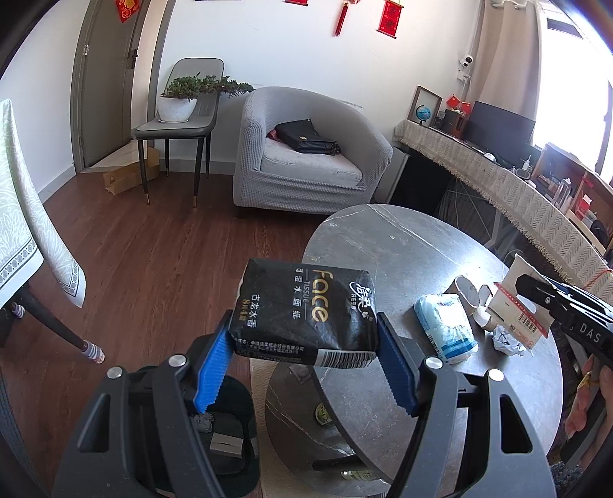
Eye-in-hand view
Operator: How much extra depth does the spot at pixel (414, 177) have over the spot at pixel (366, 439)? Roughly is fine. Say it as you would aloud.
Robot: one thousand three hundred thirty-seven millimetres
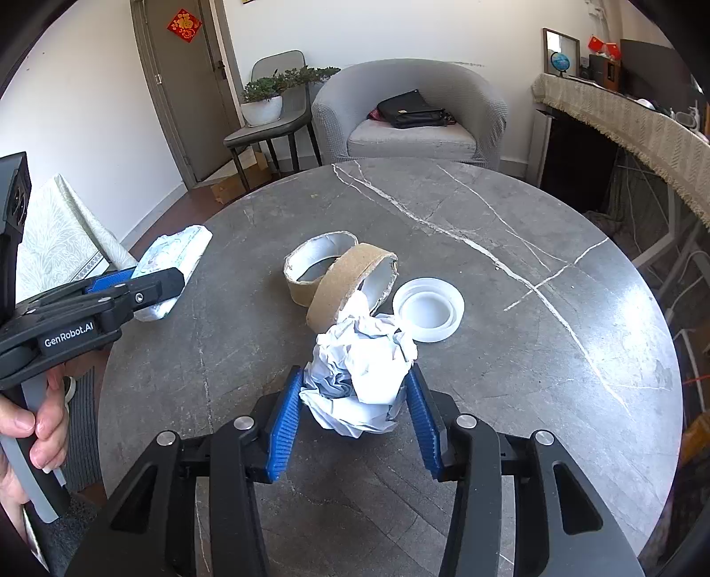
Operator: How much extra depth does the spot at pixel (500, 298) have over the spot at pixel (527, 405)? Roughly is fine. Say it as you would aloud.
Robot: forty-six millimetres
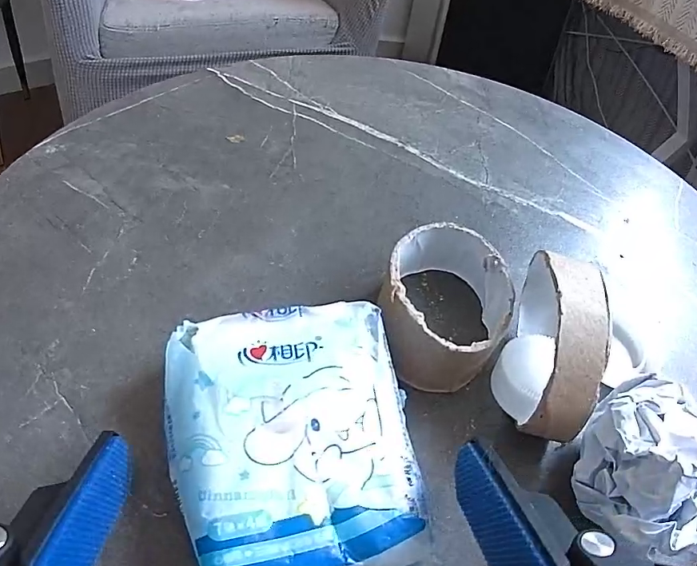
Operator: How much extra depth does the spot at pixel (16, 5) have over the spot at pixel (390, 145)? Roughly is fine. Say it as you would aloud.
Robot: seven hundred ninety-five millimetres
